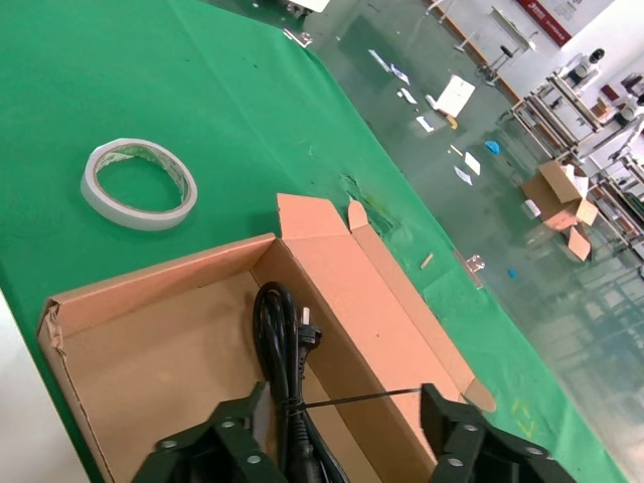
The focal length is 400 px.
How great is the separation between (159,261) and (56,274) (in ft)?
0.24

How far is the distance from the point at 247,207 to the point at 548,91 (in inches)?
262.90

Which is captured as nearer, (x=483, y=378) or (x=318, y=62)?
(x=483, y=378)

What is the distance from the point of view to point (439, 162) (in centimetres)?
328.7

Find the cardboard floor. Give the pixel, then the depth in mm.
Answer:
(152, 353), 275 mm

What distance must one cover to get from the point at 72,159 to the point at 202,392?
0.715 feet

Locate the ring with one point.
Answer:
[137, 183]

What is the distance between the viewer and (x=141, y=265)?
0.31m

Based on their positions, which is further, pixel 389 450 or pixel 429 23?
pixel 429 23

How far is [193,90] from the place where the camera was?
474 mm

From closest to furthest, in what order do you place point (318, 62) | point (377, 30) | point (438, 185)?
1. point (318, 62)
2. point (438, 185)
3. point (377, 30)

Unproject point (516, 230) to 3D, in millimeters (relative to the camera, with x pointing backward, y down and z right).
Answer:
(-3569, -118, 1750)

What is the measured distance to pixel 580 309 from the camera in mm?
3512

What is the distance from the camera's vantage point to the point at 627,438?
2.74 meters

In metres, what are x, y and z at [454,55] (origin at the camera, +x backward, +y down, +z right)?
(-5.963, -2.867, 1.982)

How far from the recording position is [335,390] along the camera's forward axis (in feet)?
1.12

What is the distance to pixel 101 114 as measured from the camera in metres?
0.37

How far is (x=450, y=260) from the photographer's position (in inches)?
24.80

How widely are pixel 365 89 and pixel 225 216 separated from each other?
3122mm
